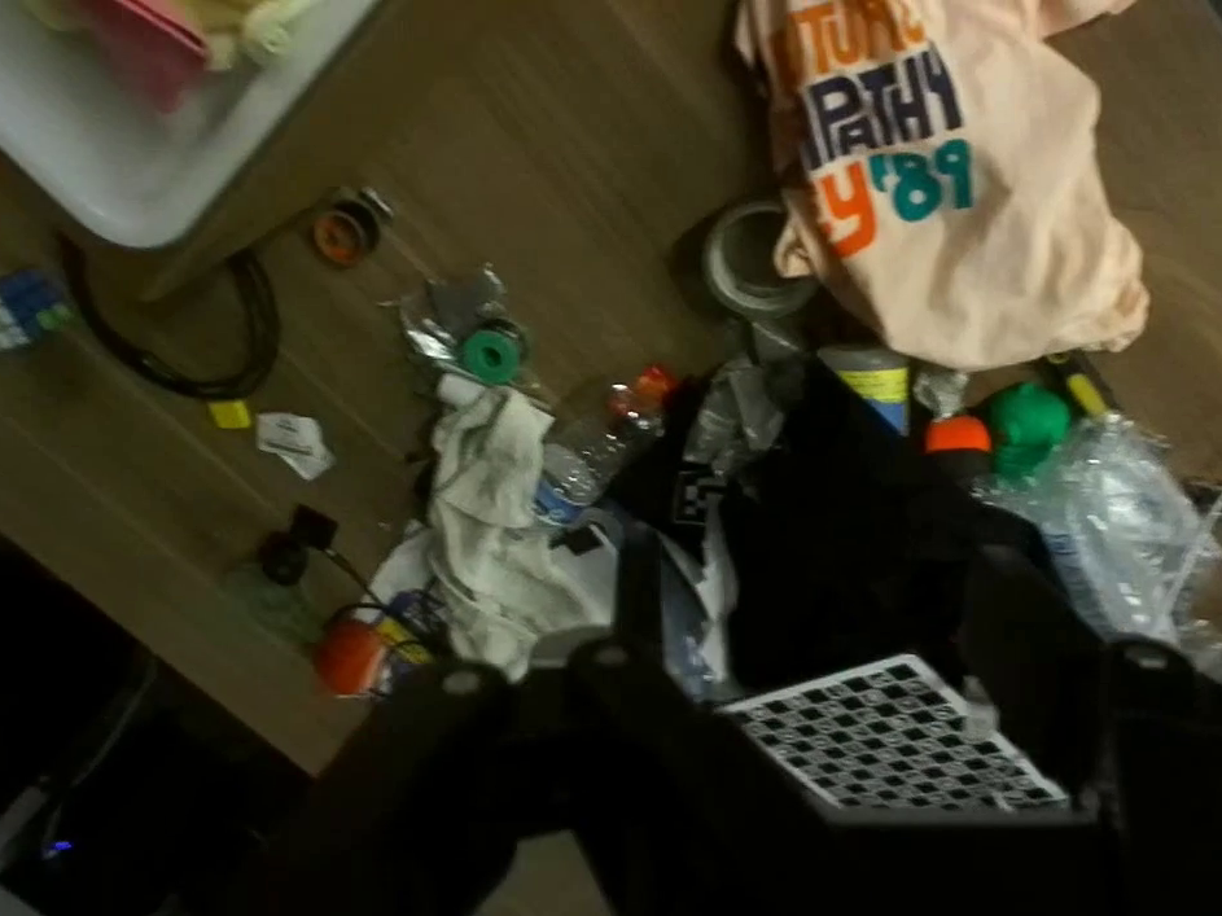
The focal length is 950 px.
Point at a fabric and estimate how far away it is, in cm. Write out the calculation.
Location: (955, 231)
Opposite edges: (783, 189), (1098, 171)
Apparent size = sqrt((1098 - 783)^2 + (189 - 171)^2) = 316 px
Actual size ≈ 20.1 cm
Depth = focal length * actual size / apparent size = 950 * 20.1 / 316 = 60.4 cm
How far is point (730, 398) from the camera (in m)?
0.77
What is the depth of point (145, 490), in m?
1.01
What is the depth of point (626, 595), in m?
0.14
